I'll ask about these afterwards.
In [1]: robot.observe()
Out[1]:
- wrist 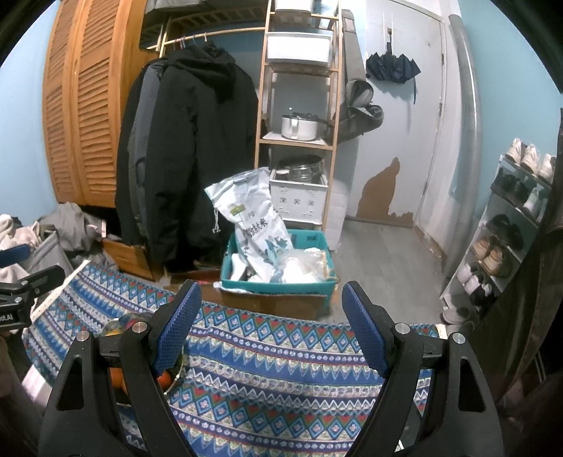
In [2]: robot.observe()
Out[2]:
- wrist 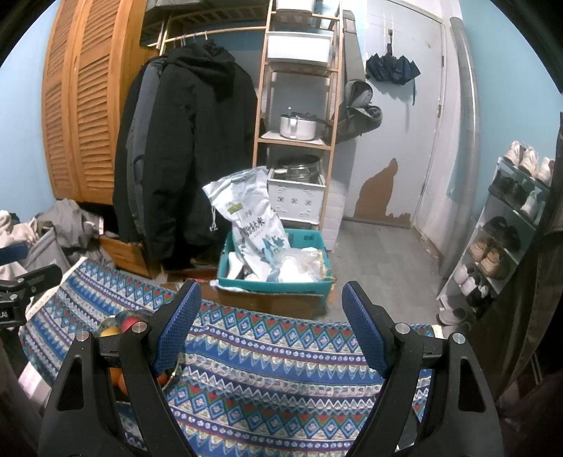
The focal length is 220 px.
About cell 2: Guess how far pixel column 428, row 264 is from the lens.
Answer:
About 1264 mm.
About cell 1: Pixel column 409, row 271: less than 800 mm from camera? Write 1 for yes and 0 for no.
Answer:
0
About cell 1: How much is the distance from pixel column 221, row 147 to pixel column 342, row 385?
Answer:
About 745 mm.
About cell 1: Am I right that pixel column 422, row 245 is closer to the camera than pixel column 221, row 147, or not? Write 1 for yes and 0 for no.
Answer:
0
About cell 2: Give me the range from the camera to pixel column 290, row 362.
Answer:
About 394 mm.
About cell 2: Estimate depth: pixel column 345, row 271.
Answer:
About 1191 mm.
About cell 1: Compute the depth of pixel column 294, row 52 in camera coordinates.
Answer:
About 553 mm.
